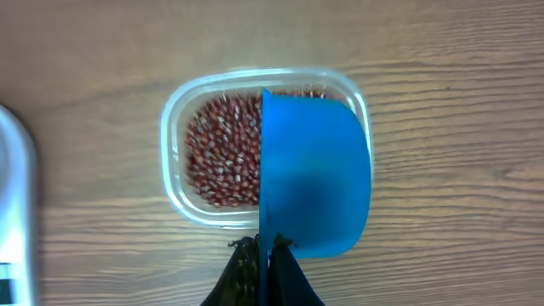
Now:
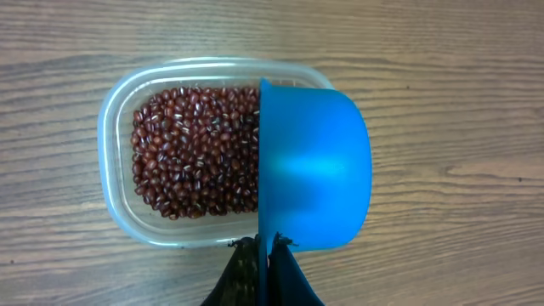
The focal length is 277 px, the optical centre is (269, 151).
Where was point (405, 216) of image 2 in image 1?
[456, 221]
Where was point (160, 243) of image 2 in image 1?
[208, 223]
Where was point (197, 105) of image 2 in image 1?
[237, 110]
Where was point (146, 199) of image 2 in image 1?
[195, 189]
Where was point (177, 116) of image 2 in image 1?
[220, 119]
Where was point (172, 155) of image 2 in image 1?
[217, 152]
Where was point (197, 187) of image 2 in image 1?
[238, 180]
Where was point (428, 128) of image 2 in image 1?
[476, 129]
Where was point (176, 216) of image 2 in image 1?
[220, 204]
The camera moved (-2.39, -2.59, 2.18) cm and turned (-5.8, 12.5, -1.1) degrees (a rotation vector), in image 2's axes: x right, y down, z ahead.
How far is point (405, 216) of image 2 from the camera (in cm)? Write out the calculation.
Same point in image 1: (456, 221)
Lens distortion: small
With the camera's turn undone = (456, 221) rotated by (5.8, -12.5, 1.1) degrees = (375, 188)
Disparity in x = 375 − 405 = -30 px
Pixels from centre = 375 − 269 = 106 px
Depth = (focal length × move right − pixels from centre × move ahead) ÷ disparity = (277 × (-2.39) − 106 × 2.18) ÷ (-30) = (-662.03 − 231.08) ÷ (-30) = -893.11 ÷ (-30) = 29.8 cm
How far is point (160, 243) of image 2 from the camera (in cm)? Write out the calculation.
Same point in image 1: (208, 223)
Lens distortion: small
With the camera's turn undone = (208, 223) rotated by (5.8, -12.5, 1.1) degrees = (141, 196)
Disparity in y = 196 − 243 = -47 px
Pixels from centre = 196 − 151 = 45 px
Depth = (focal length × move down − pixels from centre × move ahead) ÷ disparity = (277 × (-2.59) − 45 × 2.18) ÷ (-47) = (-717.43 − 98.1) ÷ (-47) = -815.53 ÷ (-47) = 17.4 cm
